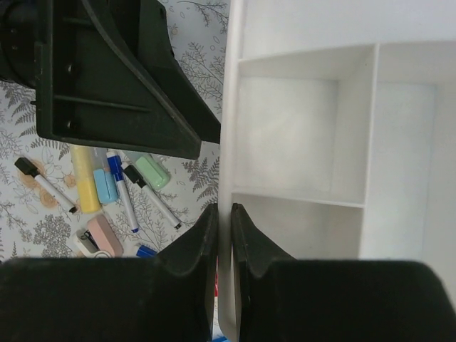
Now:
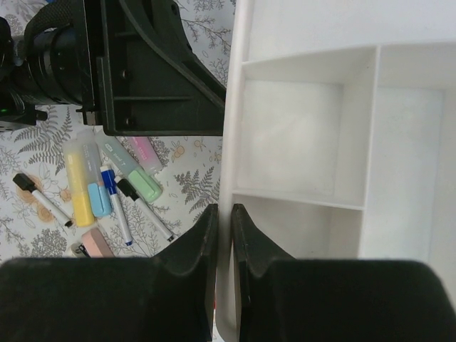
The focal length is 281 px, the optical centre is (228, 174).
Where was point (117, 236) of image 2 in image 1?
[123, 223]
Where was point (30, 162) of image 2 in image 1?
[32, 146]
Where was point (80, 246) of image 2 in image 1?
[86, 233]
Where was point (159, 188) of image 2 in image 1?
[167, 175]
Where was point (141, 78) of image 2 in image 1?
moved
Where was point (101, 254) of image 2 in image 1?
[107, 240]
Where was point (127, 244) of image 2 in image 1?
[133, 231]
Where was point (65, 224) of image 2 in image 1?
[70, 210]
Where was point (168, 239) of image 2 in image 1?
[175, 227]
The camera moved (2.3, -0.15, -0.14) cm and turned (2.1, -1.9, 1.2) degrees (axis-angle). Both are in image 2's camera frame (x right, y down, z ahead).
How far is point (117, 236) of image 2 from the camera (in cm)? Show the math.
Match in image 1: (123, 223)
Lens distortion: small
Corrected for the turn = (123, 223) rotated by (-2.1, 1.9, -1.2) degrees = (134, 235)
Disparity in x = 134 - 117 = 17 px
Pixels from centre = 134 - 228 = -94 px
Depth = (focal length * move right - pixels from centre * move ahead) / disparity = (281 * 2.3 - (-94) * (-0.14)) / 17 = (646.3 - 13.16) / 17 = 633.14 / 17 = 37.2 cm
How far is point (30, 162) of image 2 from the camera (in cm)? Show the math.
Match in image 1: (32, 146)
Lens distortion: small
Corrected for the turn = (32, 146) rotated by (-2.1, 1.9, -1.2) degrees = (46, 161)
Disparity in x = 46 - 30 = 16 px
Pixels from centre = 46 - 228 = -182 px
Depth = (focal length * move right - pixels from centre * move ahead) / disparity = (281 * 2.3 - (-182) * (-0.14)) / 16 = (646.3 - 25.48) / 16 = 620.82 / 16 = 38.8 cm
